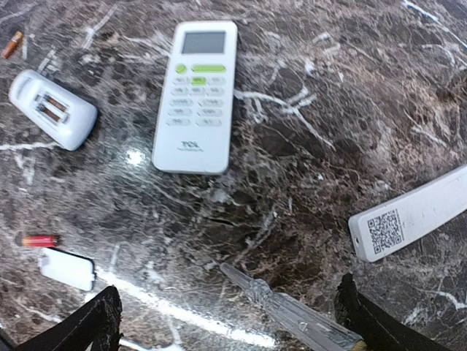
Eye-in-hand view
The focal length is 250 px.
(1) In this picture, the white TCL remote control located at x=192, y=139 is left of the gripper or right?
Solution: left
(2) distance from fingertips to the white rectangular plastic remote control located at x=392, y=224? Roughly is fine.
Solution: 5 inches
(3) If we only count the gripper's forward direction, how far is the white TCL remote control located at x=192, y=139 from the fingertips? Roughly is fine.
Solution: 4 inches
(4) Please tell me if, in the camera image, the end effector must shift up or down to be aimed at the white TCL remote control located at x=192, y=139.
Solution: up
